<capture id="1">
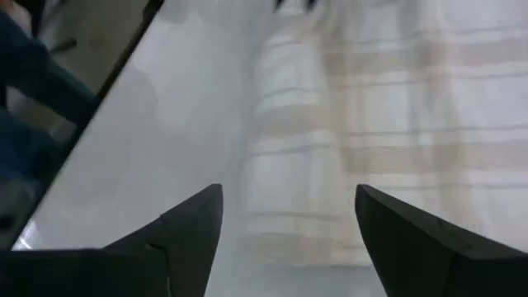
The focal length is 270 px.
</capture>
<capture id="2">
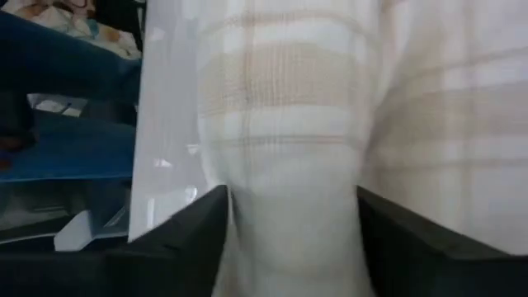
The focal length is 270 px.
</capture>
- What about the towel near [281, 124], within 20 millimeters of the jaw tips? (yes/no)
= No
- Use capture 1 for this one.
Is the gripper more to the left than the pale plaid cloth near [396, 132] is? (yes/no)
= Yes
